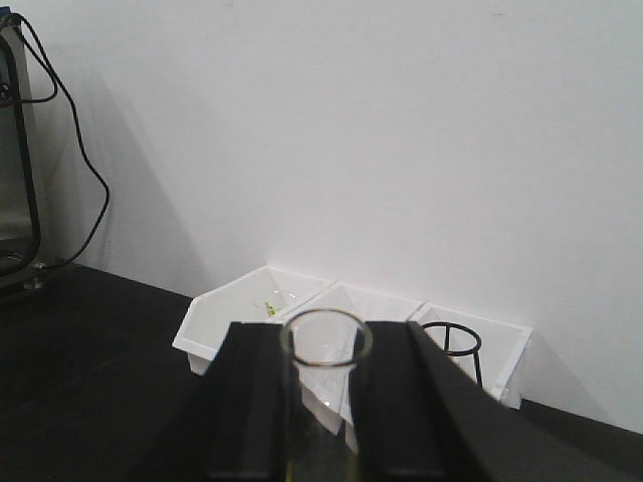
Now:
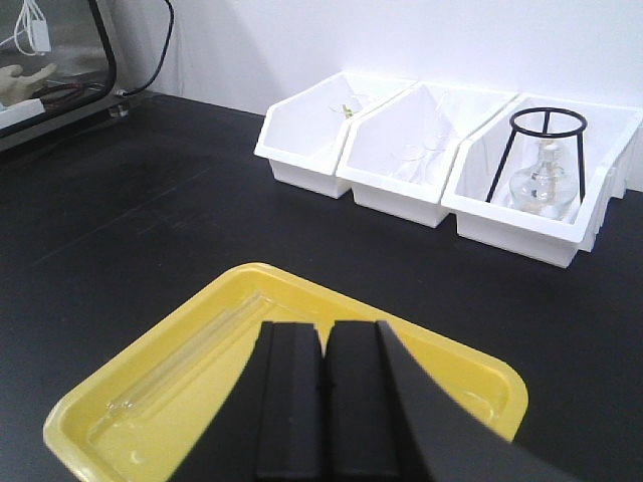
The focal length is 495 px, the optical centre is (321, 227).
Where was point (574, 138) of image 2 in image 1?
[471, 356]
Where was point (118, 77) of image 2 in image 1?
[40, 251]
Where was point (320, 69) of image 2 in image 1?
[247, 261]
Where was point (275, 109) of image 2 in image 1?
[199, 302]
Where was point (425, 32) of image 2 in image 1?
[343, 242]
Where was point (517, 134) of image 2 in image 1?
hidden
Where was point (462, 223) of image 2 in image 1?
hidden
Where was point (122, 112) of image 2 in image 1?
[36, 285]
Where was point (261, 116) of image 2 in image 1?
[185, 298]
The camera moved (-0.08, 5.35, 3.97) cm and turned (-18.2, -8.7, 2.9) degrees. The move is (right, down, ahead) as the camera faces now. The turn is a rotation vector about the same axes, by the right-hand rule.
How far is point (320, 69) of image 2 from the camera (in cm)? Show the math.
Same point in image 1: (247, 261)
Lens distortion: small
Without the rotation = (247, 261) rotated by (18.2, 8.7, -2.9) degrees = (320, 103)
Shift in y = 103 - 69 = 34 px
Pixels from centre = 103 - 227 = -124 px
Depth = (focal length · move down - pixels from centre · move ahead) / shift = (495 · 5.35 - (-124) · 3.97) / 34 = (2648.25 - (-492.28)) / 34 = 3140.53 / 34 = 92.4 cm
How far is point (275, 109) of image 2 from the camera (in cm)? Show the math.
Same point in image 1: (199, 302)
Lens distortion: small
Without the rotation = (199, 302) rotated by (18.2, 8.7, -2.9) degrees = (277, 147)
Shift in y = 147 - 109 = 38 px
Pixels from centre = 147 - 227 = -80 px
Depth = (focal length · move down - pixels from centre · move ahead) / shift = (495 · 5.35 - (-80) · 3.97) / 38 = (2648.25 - (-317.6)) / 38 = 2965.85 / 38 = 78.0 cm
